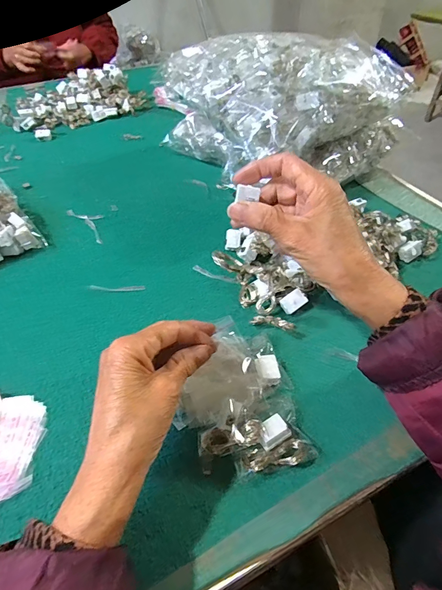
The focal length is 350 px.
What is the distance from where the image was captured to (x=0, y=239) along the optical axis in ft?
1.454

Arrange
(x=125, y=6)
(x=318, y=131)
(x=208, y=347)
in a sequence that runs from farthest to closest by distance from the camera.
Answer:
(x=125, y=6)
(x=318, y=131)
(x=208, y=347)

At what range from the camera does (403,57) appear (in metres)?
2.088

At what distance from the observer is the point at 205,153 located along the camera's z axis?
1.987ft

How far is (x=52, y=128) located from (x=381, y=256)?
2.248ft

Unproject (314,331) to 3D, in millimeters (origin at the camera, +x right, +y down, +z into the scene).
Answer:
(101, 39, 379)

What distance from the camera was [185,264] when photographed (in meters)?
0.451

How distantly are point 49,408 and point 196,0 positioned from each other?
1925 millimetres

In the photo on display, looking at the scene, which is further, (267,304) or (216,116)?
(216,116)

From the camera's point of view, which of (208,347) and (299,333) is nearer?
(208,347)

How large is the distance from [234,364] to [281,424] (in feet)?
0.221

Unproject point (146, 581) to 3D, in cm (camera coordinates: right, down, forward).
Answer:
(-5.0, 19.3, 23.6)

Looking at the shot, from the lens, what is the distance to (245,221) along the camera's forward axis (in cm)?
27.8

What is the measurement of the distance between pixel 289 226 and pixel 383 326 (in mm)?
102

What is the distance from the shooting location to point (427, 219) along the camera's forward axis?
507mm

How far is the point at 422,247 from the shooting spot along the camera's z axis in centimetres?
45.1

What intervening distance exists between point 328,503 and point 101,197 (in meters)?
0.519

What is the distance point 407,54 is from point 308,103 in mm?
2280

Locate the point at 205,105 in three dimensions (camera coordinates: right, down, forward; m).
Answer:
(-0.021, -0.259, 0.480)

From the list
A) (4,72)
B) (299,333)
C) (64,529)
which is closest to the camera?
(64,529)

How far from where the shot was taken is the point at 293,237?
260mm

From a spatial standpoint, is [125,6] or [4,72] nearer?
[4,72]

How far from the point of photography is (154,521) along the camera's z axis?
0.264 meters
